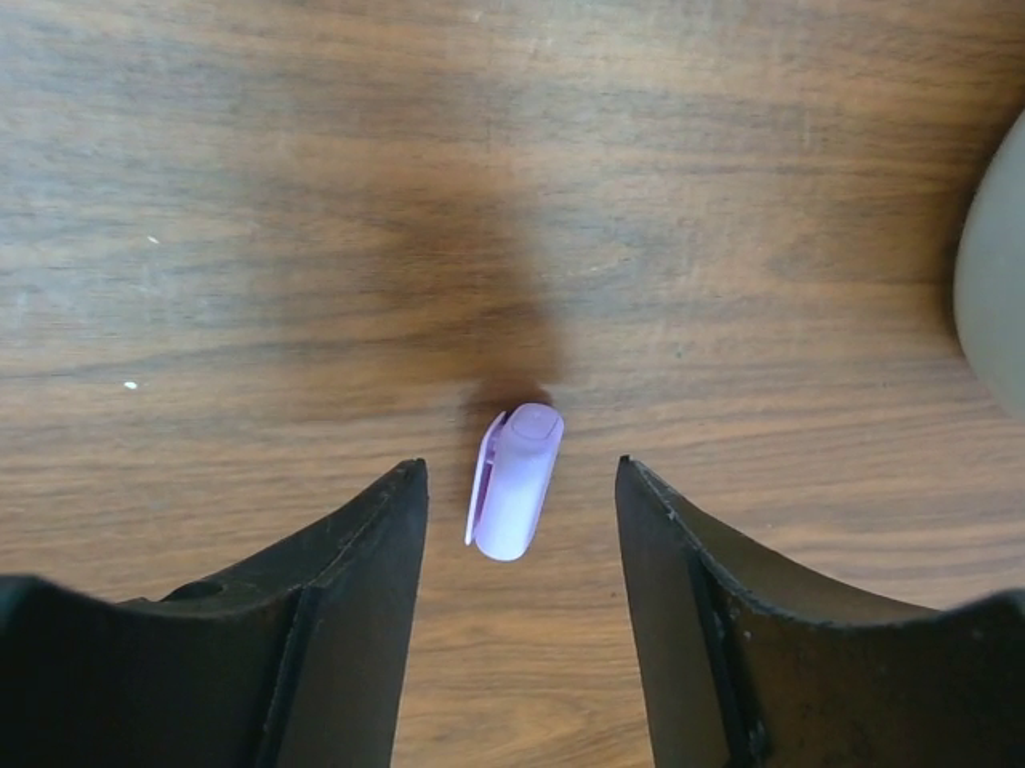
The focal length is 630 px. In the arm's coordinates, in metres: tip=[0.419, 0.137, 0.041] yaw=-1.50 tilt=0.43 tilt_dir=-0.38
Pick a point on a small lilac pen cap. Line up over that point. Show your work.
Small lilac pen cap: pixel (518, 455)
Spot straight below the gripper: (511, 446)
Offset right in the image ≈ 0.002 m
Offset up in the image ≈ -0.002 m
Image right, in the arm's axes = (cos(yaw), sin(yaw)) = (cos(-1.50), sin(-1.50)) = (0.071, -0.997)
Image up, in the arm's axes = (-sin(yaw), cos(yaw)) = (0.997, 0.071)
Move = offset right * image right + offset up * image up = 0.002 * (0.071, -0.997) + (-0.002) * (0.997, 0.071) = (-0.002, -0.002) m
Target = tip + move = (0.419, 0.137) + (-0.002, -0.002) = (0.417, 0.135) m
Distance to move = sqrt((-0.002)^2 + (-0.002)^2) = 0.003 m
Lined up to begin with (within 0.02 m)? 0.003 < 0.02, so yes
